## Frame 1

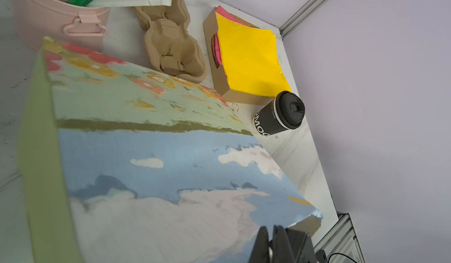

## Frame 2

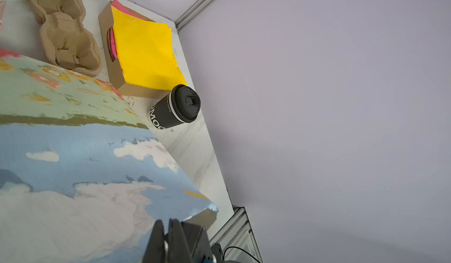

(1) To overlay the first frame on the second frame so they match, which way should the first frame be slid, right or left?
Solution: left
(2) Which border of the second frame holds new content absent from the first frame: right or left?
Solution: right
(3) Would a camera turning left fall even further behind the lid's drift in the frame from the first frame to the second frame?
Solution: no
